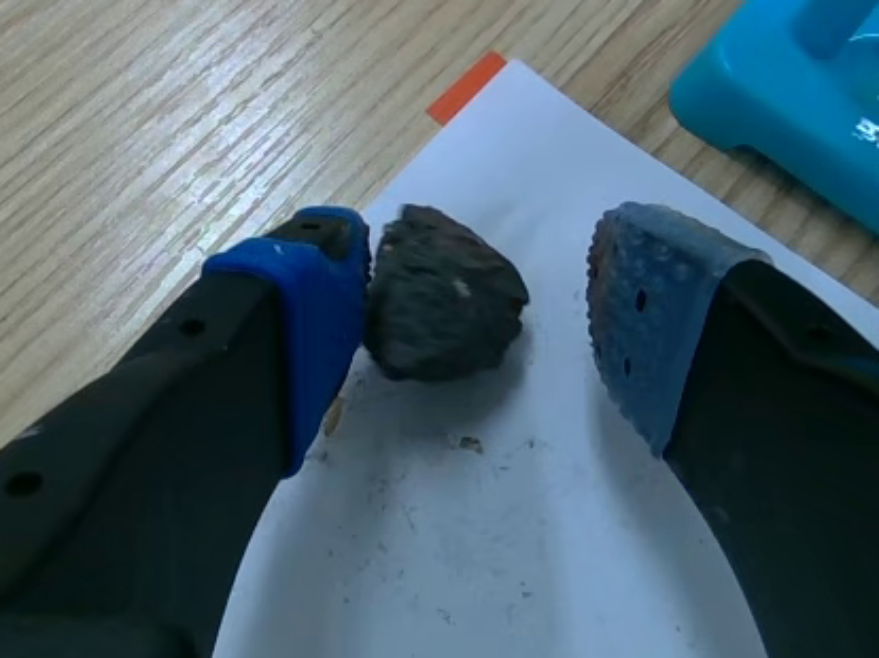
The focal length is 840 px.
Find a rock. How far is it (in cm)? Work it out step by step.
Pixel: (446, 298)
Edge pixels: (429, 380), (463, 227)
Apparent span = √((463 − 429)² + (380 − 227)²) = 157 px
Actual span ≈ 2.6 cm
Distance from the camera = focal length × actual span / apparent span = 840 × 2.6 / 157 = 13.9 cm
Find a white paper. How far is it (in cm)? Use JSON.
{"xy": [536, 589], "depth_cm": 11.8}
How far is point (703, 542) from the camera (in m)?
0.121
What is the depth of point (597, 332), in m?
0.138
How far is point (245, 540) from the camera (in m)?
0.110
